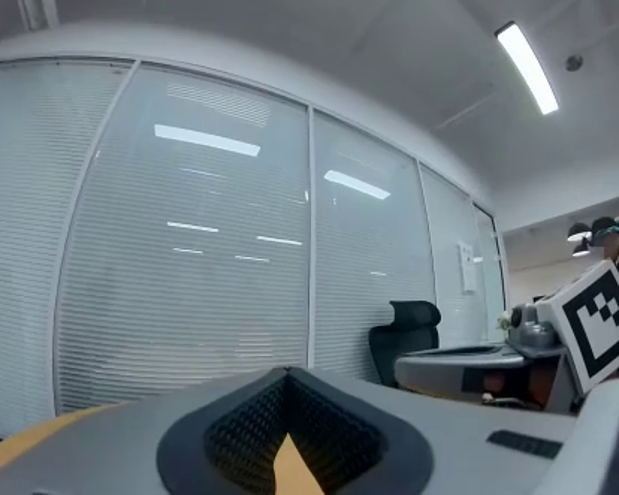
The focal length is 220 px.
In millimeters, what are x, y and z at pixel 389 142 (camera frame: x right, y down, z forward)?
(642, -830, 1685)

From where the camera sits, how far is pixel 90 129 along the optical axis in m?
0.68

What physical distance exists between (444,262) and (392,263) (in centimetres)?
68.2

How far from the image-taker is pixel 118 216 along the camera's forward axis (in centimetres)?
70.5

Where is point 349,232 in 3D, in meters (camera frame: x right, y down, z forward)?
(0.219, -0.084, 1.246)

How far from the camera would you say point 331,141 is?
136.7 centimetres

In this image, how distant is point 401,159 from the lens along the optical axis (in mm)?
1740

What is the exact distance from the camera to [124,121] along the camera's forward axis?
774 mm

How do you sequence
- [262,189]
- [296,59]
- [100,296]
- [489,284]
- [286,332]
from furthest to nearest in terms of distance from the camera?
[489,284]
[296,59]
[262,189]
[286,332]
[100,296]

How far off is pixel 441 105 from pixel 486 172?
135.6cm

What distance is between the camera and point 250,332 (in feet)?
2.83

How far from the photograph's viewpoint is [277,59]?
1352 mm

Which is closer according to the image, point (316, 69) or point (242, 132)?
point (242, 132)

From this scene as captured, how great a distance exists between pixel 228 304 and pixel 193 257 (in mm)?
233

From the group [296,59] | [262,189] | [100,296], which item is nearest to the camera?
[100,296]

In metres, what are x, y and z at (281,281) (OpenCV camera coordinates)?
(-0.122, 0.153, 0.986)

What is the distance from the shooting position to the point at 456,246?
1896mm

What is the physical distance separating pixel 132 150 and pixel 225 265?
668 millimetres

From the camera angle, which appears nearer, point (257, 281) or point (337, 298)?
point (257, 281)

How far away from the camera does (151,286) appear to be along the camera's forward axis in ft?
2.36

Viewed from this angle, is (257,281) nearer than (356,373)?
Yes

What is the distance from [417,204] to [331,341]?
126.8 cm

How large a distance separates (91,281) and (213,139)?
820 millimetres
